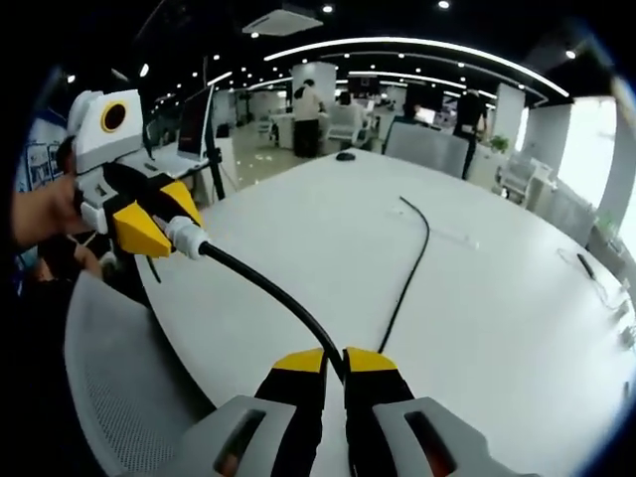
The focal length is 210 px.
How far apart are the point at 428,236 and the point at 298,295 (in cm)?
34.8

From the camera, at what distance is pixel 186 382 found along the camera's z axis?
8.53 inches

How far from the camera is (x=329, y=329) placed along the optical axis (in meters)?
0.299

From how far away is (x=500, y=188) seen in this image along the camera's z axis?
2.358m

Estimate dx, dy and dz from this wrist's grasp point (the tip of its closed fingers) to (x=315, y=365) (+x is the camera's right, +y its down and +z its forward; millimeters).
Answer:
(-9, -10, -43)

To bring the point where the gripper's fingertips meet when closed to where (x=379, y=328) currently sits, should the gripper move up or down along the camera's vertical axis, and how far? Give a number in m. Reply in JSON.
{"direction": "down", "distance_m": 0.062}

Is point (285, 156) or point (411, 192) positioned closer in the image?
point (411, 192)

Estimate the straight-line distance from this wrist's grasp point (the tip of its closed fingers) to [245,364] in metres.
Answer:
0.197

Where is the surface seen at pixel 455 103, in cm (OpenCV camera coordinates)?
(205.7, -231.1, 231.0)

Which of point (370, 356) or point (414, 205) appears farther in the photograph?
point (414, 205)

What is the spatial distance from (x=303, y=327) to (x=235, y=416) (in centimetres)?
26.6

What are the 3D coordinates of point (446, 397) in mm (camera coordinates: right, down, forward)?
(165, 207, 201)

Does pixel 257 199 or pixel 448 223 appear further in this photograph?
pixel 257 199

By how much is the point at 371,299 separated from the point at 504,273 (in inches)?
14.40

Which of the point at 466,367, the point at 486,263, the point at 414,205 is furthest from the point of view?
the point at 414,205

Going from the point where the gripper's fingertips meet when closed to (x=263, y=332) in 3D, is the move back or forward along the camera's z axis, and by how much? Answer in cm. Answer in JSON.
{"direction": "forward", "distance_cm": 16.4}

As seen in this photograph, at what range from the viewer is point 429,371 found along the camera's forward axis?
0.779 feet

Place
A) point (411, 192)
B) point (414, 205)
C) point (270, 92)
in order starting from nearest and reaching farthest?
point (414, 205) < point (411, 192) < point (270, 92)

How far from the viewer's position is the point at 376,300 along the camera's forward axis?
0.342 metres

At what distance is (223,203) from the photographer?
61.3 centimetres

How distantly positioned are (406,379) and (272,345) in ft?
0.643

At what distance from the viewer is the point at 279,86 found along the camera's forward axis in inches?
177.34

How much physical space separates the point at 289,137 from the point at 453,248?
418.1cm

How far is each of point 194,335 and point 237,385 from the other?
0.377ft

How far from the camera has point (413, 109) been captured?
2.072 m

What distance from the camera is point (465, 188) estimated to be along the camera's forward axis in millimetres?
797

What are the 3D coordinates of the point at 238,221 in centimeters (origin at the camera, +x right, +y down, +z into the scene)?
(-24.0, -7.1, 52.6)
